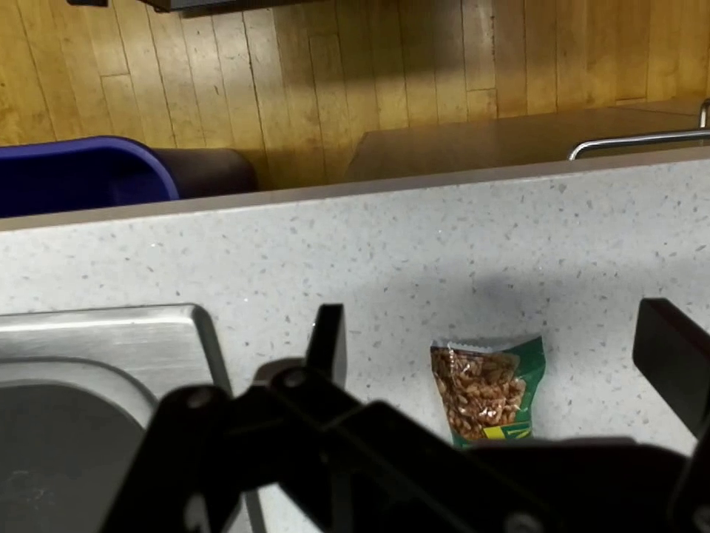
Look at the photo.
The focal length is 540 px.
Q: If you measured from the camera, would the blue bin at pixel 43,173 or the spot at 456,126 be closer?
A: blue bin at pixel 43,173
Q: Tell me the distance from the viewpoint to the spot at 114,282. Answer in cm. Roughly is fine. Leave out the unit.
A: 26
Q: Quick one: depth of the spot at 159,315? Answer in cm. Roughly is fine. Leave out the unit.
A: 26
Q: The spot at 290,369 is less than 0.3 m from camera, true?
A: Yes.
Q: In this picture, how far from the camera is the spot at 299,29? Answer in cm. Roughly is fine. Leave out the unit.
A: 103
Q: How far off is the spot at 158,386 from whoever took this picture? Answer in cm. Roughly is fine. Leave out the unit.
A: 27
